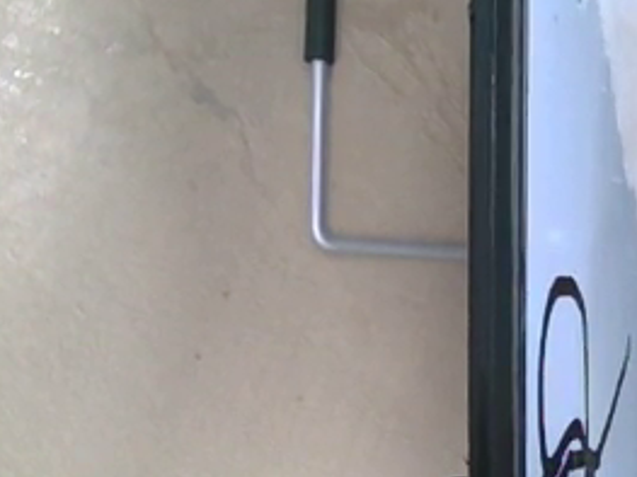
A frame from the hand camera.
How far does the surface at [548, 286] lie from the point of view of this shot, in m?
0.120 m
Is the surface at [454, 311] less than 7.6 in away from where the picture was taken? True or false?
false
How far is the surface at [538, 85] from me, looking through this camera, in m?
0.116 m
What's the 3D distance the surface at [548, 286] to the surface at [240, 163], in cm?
23.6 cm
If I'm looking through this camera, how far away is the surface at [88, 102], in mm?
338 mm
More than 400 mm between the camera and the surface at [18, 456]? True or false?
false
